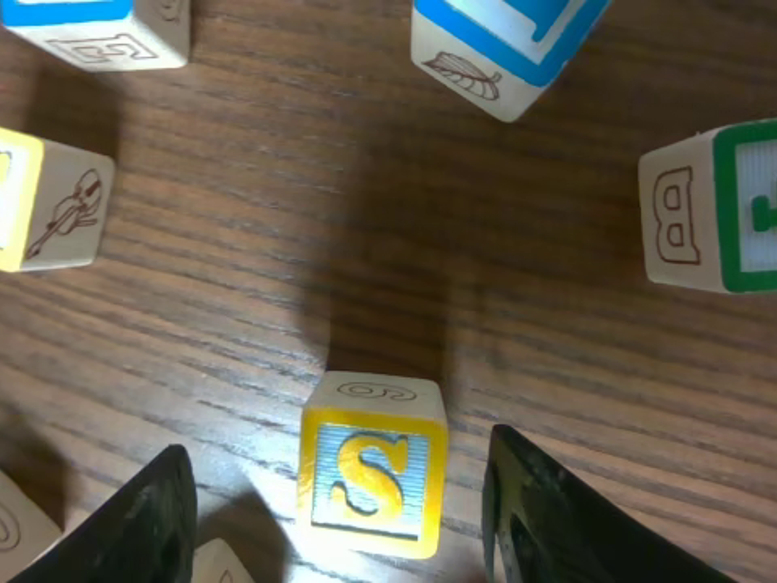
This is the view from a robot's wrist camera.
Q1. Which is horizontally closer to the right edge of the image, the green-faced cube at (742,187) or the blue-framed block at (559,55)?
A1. the green-faced cube

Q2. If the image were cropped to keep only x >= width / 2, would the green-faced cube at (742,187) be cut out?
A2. no

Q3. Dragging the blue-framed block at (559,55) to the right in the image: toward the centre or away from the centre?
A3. away from the centre

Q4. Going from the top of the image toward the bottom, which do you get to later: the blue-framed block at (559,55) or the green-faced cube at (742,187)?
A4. the green-faced cube

